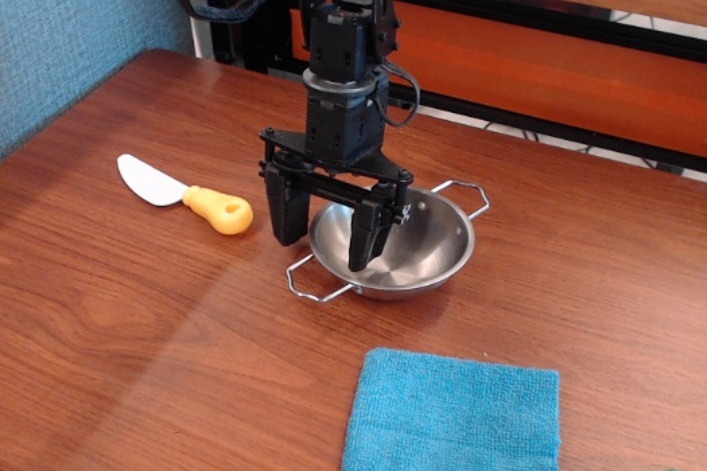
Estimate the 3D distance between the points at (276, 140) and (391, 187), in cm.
7.6
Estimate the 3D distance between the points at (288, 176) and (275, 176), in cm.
0.8
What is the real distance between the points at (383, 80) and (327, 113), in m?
0.040
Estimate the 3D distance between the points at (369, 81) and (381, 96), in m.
0.025
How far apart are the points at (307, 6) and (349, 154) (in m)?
0.081
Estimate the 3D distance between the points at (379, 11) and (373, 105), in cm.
6.2
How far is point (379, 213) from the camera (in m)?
0.467
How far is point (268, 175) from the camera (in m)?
0.493
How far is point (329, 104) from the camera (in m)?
0.449
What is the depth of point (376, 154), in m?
0.479
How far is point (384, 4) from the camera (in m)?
0.428
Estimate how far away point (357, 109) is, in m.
0.452
